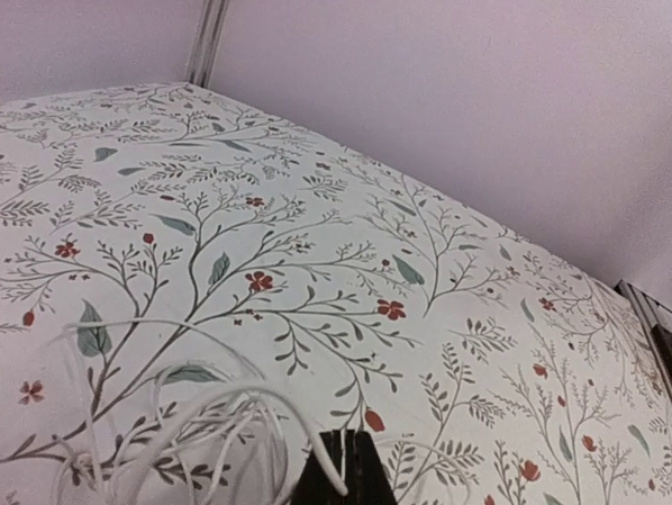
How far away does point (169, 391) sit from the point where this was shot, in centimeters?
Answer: 12.7 cm from the camera.
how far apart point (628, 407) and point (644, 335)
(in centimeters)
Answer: Straight line: 16.1 cm.
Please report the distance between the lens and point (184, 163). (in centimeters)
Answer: Depth: 28.8 cm.
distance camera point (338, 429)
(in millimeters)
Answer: Maybe 139 mm.
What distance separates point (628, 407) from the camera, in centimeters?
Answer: Looks like 19.9 cm.
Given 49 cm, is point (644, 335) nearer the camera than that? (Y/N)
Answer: Y.
